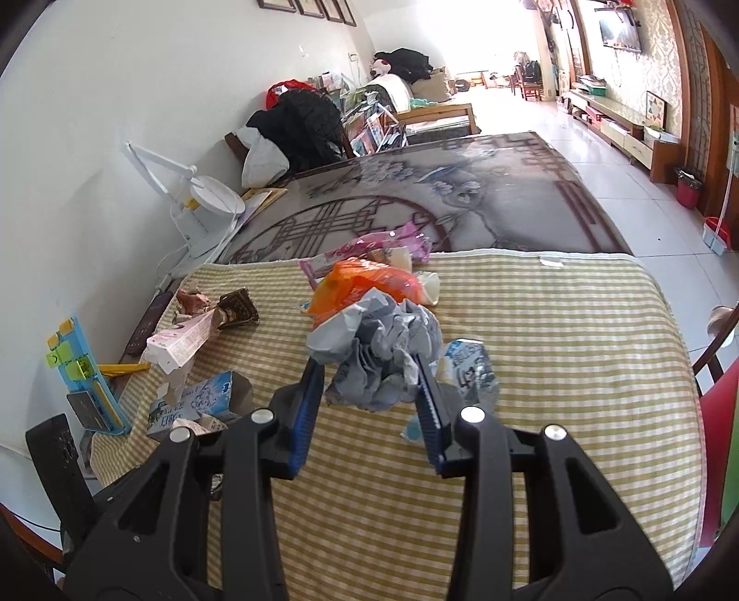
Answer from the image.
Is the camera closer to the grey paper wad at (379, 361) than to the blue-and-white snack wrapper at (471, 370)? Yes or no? yes
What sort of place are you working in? A cluttered living area in a home
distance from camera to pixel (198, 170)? approx. 681 mm
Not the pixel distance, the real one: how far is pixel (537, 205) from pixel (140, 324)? approx. 767 mm
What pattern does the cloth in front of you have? Yellowish-brown and white checks
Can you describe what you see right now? My gripper is around a crumpled grey-white wad over a cloth-covered table strewn with wrappers and boxes, with a desk lamp to the left and a bright, lived-in room behind.
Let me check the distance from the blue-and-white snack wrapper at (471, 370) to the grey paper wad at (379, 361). approx. 105 mm
